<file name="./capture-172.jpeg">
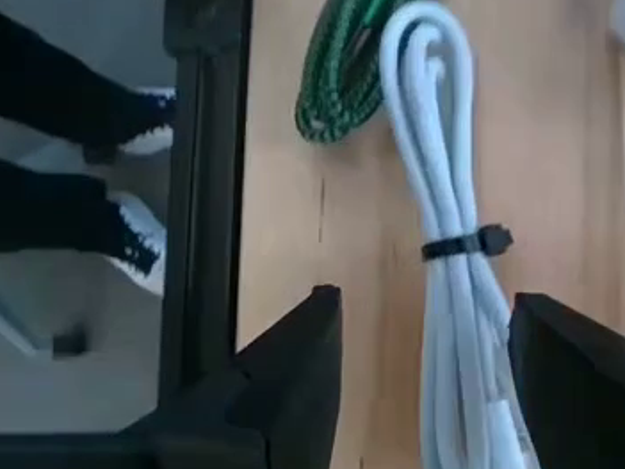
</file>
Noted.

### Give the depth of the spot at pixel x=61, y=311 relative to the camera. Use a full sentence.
The range from the camera to the spot at pixel x=61, y=311 is 110 cm.

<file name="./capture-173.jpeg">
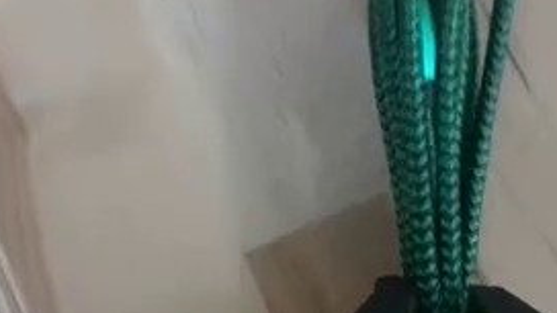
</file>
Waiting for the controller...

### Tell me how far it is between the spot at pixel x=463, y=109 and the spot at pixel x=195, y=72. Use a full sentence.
The actual distance between the spot at pixel x=463, y=109 and the spot at pixel x=195, y=72 is close to 5 cm.

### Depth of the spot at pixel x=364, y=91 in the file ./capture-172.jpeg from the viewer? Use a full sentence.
The distance between the lens and the spot at pixel x=364, y=91 in the file ./capture-172.jpeg is 13 cm.

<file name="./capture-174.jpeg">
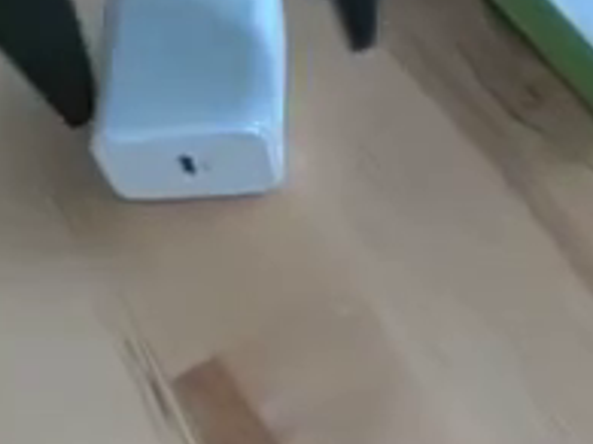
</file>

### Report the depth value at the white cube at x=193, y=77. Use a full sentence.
The distance from the camera to the white cube at x=193, y=77 is 21 cm.

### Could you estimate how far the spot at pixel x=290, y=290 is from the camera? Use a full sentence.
The camera's distance to the spot at pixel x=290, y=290 comes out to 21 cm.

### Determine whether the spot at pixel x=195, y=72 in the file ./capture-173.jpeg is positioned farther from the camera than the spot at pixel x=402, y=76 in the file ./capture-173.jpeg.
yep

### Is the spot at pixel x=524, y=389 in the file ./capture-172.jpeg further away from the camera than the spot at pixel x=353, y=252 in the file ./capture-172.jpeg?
nope

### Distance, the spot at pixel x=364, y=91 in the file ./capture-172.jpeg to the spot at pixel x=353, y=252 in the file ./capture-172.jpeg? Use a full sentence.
The segment joining the spot at pixel x=364, y=91 in the file ./capture-172.jpeg and the spot at pixel x=353, y=252 in the file ./capture-172.jpeg has a length of 4 cm.

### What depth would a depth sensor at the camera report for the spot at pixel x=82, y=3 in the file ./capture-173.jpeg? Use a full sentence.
The distance between the lens and the spot at pixel x=82, y=3 in the file ./capture-173.jpeg is 14 cm.

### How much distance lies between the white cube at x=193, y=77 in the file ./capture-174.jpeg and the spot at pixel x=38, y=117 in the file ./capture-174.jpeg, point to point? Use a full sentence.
The distance from the white cube at x=193, y=77 in the file ./capture-174.jpeg to the spot at pixel x=38, y=117 in the file ./capture-174.jpeg is 6 cm.

